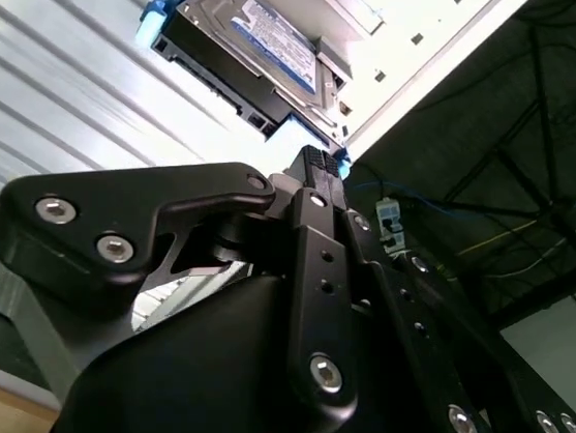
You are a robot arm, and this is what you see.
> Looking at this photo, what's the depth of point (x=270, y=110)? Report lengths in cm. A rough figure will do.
I'd estimate 20 centimetres.
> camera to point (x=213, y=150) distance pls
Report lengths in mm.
It's 384 millimetres away.
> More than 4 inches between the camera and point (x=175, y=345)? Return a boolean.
false
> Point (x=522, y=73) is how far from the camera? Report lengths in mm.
The depth is 1123 millimetres.
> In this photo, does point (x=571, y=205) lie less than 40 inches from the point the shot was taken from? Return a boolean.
false
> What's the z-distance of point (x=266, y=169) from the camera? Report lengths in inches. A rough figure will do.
15 inches, roughly.
